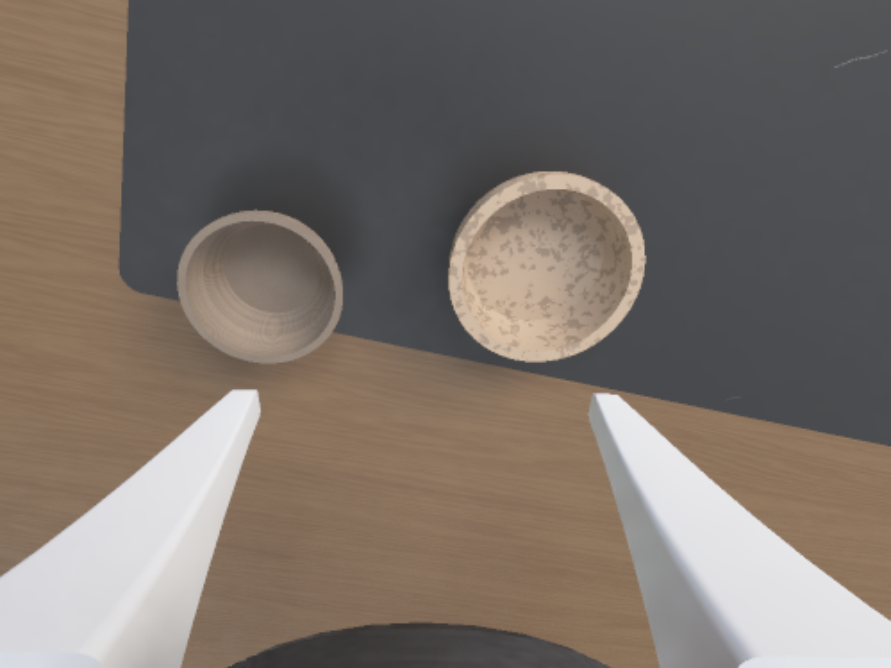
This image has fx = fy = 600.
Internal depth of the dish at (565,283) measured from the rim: 1.9 cm
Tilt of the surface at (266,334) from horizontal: 70°
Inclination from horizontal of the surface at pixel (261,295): 0°
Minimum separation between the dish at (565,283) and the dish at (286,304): 3.8 cm
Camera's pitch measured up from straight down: 27°
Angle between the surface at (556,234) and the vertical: 90°
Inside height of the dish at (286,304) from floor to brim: 2.3 cm
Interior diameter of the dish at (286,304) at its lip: 5.2 cm
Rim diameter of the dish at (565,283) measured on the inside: 6.2 cm
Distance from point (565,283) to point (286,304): 11.1 cm
